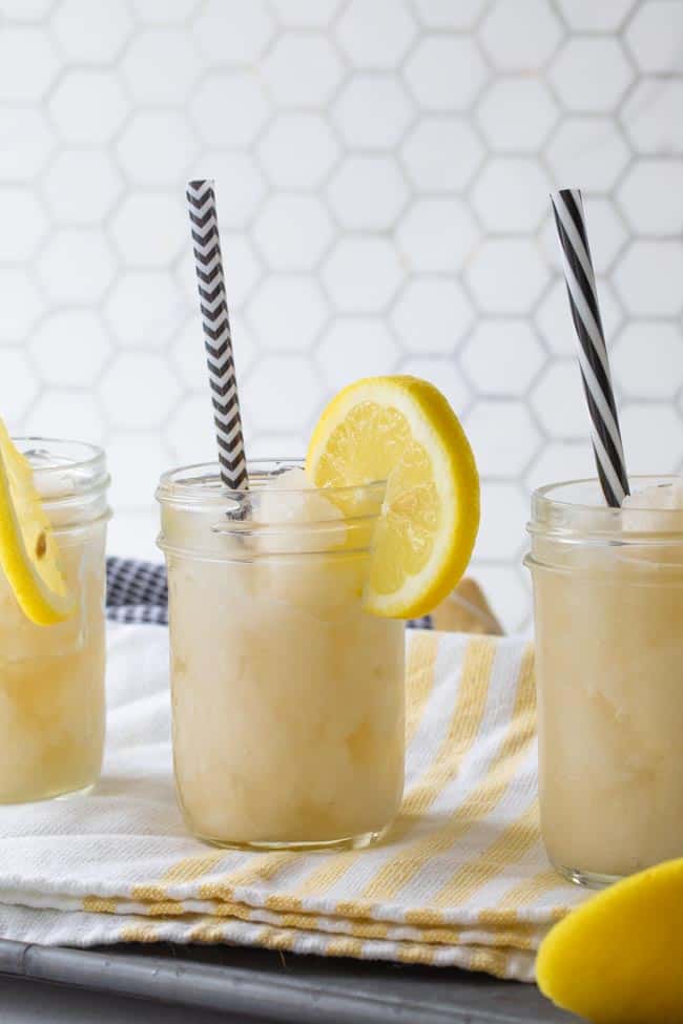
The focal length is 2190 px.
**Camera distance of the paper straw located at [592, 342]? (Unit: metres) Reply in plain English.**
Looking through the camera, the paper straw located at [592, 342] is about 0.556m away.

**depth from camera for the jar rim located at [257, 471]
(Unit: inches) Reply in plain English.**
Measured from the camera, the jar rim located at [257, 471] is 24.7in away.

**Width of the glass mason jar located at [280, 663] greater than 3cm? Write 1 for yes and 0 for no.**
1

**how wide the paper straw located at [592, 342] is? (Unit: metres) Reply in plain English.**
To grasp the paper straw located at [592, 342], the gripper must open about 0.006m.

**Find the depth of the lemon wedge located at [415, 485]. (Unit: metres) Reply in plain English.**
From where the picture was taken, the lemon wedge located at [415, 485] is about 0.585m away.

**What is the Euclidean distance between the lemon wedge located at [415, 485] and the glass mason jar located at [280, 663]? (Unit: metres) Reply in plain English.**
A string stretched from the lemon wedge located at [415, 485] to the glass mason jar located at [280, 663] would measure 0.060m.

